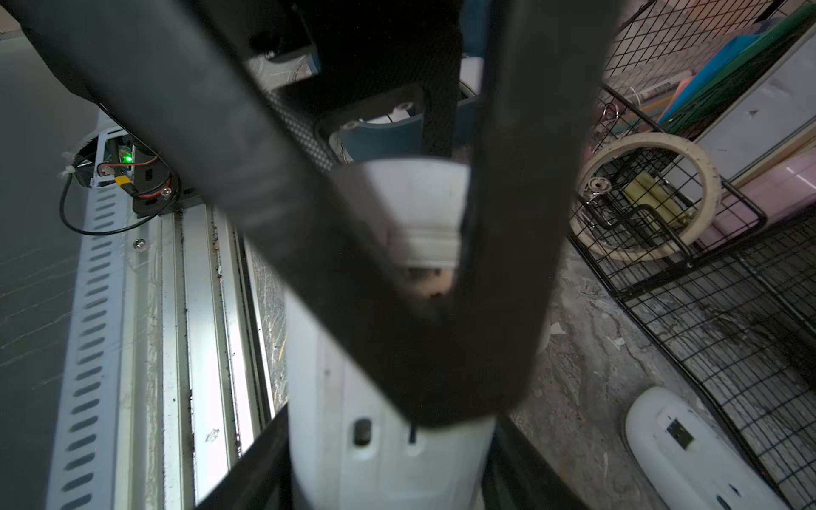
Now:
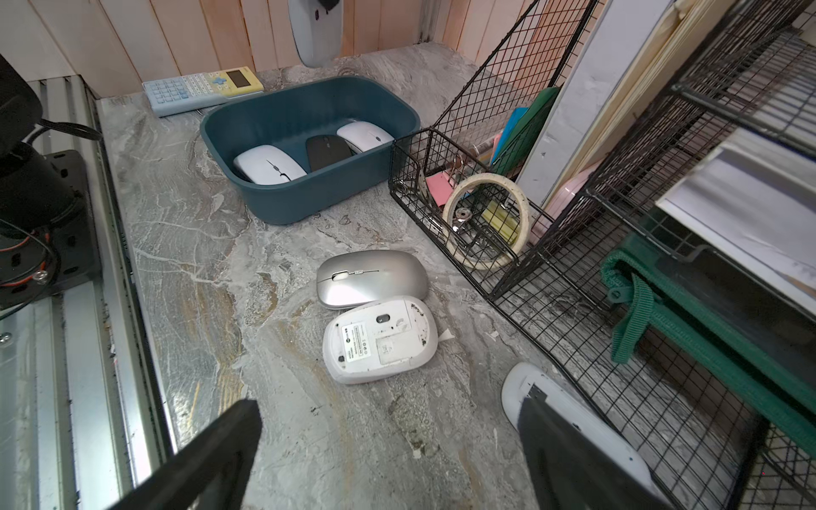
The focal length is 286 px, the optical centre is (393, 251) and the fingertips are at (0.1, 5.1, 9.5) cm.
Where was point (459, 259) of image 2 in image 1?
[584, 241]
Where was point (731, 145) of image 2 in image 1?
out of view
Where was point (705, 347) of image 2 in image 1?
out of view
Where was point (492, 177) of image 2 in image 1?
[666, 139]
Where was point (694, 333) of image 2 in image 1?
out of view
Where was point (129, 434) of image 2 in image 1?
[231, 352]
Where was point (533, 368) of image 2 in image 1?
[676, 398]
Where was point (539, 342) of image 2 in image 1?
[687, 367]
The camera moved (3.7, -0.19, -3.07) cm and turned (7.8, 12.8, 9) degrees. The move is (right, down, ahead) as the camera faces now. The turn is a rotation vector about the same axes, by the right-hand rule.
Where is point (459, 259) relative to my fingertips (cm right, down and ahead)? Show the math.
Match in image 1: (584, 241)
Lens distortion: small
Without the rotation = (584, 241) rotated by (-7.8, -12.8, -9) degrees = (502, 257)
Shift in x = 502 − 459 = 43 px
Pixels from centre = 502 − 393 = 109 px
Depth = (focal length × move right − pixels from centre × move ahead) ÷ shift = (286 × 3.7 − 109 × (-3.07)) ÷ 43 = (1058.2 − (-334.63)) ÷ 43 = 1392.83 ÷ 43 = 32.4 cm
Right of the camera = (x − centre x) × depth ÷ focal length = (459 − 393) × 32.4 ÷ 286 = 7.5 cm
Down from the camera = (y − centre y) × depth ÷ focal length = (259 − 251) × 32.4 ÷ 286 = 0.9 cm
From the fingertips = (right, down, depth) − fingertips = (7.5, 0.9, 32.4) − (0.1, 5.1, 9.5) = (7.4, -4.2, 22.9) cm
If I closed now, would that point be between the fingertips? no
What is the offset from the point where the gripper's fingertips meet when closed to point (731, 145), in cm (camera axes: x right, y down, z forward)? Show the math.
Match in image 1: out of view, so can't triangulate
Depth ≈ 14.6 cm
Right of the camera ≈ 17.4 cm
Down from the camera ≈ -5.1 cm
From the fingertips = (right, down, depth) − fingertips = (17.4, -5.1, 14.6) − (0.1, 5.1, 9.5) = (17.3, -10.2, 5.1) cm
If I closed now, would that point be between the fingertips? no
